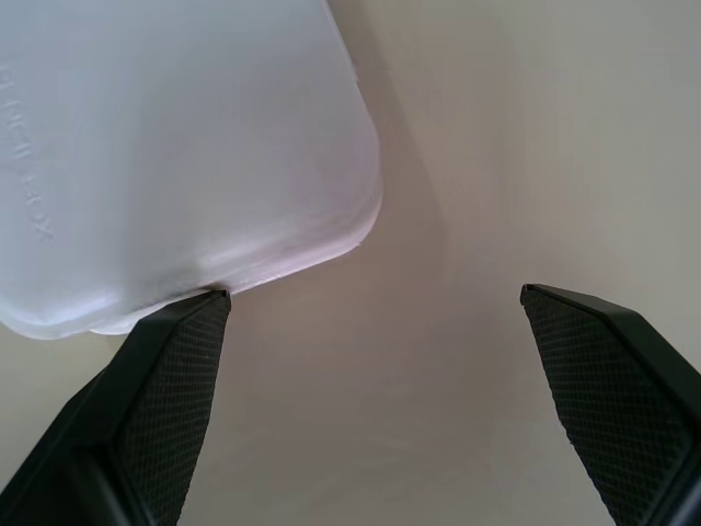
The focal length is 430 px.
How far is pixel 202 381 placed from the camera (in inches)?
3.06

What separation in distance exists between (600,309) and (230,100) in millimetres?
81

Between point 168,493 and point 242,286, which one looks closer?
point 168,493

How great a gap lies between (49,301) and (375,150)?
7.3 cm

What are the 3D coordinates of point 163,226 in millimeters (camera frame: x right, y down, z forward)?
(-36, -7, 86)

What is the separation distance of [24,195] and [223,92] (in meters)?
0.045

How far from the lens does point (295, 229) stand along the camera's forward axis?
0.088m

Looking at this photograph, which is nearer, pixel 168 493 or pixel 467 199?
pixel 168 493

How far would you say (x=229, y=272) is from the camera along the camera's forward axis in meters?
0.087

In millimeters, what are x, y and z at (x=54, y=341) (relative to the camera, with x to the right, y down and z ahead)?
(-71, 19, 105)

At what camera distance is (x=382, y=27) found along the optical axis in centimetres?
13.5

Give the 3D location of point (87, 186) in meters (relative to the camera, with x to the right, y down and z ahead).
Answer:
(-0.052, -0.015, 0.086)

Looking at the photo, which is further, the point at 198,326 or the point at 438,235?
the point at 438,235

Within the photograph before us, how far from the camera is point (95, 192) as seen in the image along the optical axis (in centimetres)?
8.6

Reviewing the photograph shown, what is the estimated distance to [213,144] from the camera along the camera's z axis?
0.287 ft

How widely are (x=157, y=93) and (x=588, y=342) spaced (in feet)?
0.314

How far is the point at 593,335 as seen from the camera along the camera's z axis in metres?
0.073

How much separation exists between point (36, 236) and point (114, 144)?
2.4 centimetres

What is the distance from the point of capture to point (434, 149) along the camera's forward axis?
0.407ft

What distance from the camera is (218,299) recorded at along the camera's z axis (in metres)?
0.087
